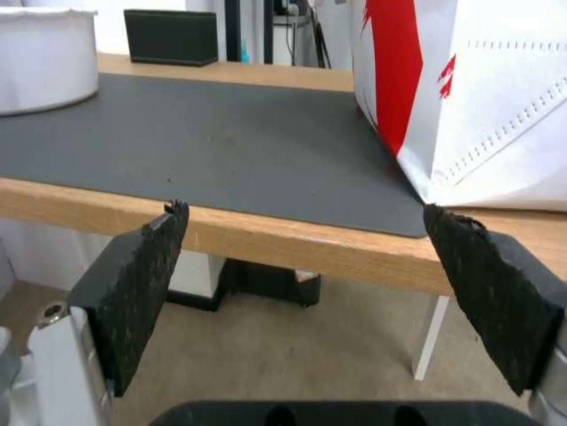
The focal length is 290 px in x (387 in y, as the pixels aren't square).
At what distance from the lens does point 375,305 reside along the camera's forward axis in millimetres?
1311

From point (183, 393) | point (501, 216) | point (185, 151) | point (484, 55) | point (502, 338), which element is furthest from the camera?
point (183, 393)

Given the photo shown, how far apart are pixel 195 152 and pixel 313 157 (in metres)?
0.14

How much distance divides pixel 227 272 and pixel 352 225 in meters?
1.16

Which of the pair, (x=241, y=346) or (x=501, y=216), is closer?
(x=501, y=216)

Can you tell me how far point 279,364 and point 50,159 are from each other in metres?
0.93

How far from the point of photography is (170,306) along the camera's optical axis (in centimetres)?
125.9

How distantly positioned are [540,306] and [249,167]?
0.26 metres

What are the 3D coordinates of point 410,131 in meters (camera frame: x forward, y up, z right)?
(0.244, 0.054, 0.107)

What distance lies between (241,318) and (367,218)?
1071 millimetres

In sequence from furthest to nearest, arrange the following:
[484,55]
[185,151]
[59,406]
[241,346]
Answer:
[241,346]
[185,151]
[484,55]
[59,406]

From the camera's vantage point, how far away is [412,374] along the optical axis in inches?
42.24

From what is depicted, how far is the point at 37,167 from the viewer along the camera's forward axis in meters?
0.29

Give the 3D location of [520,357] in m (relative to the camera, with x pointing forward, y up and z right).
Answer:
(0.079, -0.029, 0.065)

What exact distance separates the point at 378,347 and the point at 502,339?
1.17 meters

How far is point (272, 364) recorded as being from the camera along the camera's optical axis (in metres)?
1.07

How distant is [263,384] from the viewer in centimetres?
101.8

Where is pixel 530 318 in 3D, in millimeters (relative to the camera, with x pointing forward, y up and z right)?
(76, -20, 65)

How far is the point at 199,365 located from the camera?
3.486 ft

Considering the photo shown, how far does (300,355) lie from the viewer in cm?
110.8

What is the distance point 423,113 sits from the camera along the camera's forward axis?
232 millimetres

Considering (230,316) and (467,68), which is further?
(230,316)

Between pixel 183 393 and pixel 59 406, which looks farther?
pixel 183 393
